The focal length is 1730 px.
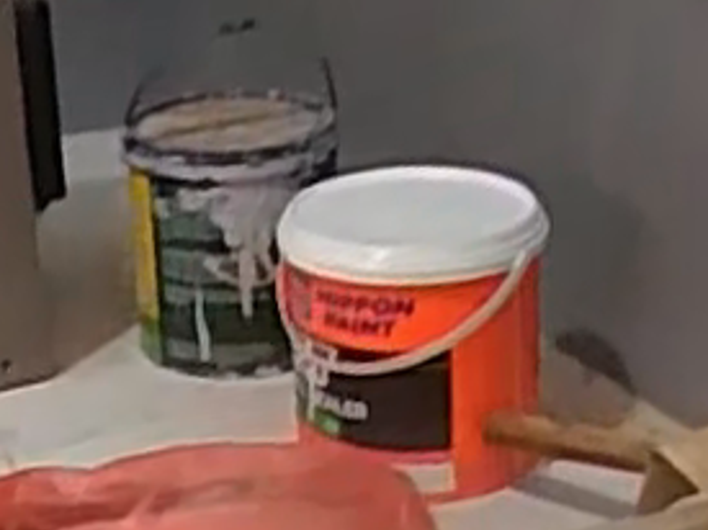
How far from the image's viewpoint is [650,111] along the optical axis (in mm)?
1256

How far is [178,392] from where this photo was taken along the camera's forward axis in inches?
57.59

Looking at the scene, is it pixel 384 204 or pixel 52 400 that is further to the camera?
pixel 52 400

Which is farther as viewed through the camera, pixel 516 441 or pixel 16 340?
pixel 16 340

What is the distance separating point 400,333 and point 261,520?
161 mm

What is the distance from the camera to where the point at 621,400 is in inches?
55.58

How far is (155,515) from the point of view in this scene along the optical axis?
1.169 m

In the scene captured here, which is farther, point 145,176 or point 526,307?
point 145,176

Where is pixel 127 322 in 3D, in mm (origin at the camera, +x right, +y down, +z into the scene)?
(-193, 50, 1468)

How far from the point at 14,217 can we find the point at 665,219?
1.742ft

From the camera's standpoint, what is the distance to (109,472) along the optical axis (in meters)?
1.161

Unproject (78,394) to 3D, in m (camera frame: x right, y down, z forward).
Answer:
(-0.236, 0.112, 1.471)

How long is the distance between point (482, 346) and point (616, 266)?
220 millimetres

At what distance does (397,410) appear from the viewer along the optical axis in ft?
3.982

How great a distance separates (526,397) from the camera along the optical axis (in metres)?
1.214

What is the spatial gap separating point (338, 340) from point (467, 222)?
123mm

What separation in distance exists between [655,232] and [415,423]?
250 millimetres

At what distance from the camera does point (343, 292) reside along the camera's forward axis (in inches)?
46.37

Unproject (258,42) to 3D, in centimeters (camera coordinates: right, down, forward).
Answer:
(-7.9, -18.5, 142.8)

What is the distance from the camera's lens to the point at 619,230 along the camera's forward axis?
1.338 meters

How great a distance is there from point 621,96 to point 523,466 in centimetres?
27.7
